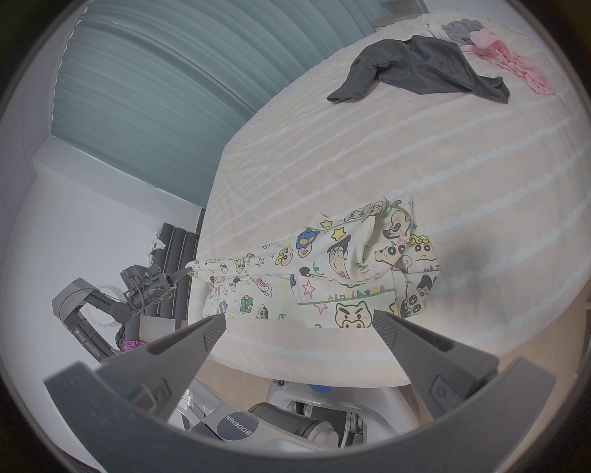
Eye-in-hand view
**Work out how far pixel (x=351, y=314) is from the camera's viewpoint.**
Approximately 18.4cm

**Depth reading at pixel (x=268, y=262)?**
Approximately 32.0cm

**How far off is pixel (x=152, y=230) from whoever took this picture?**
Approximately 171.2cm

**Compared to pixel (x=412, y=306), how much farther from the lens is pixel (x=194, y=242)?**
Approximately 191.5cm

**Which would the camera see as farther away: pixel (x=371, y=158) or pixel (x=207, y=114)?**
Pixel (x=207, y=114)

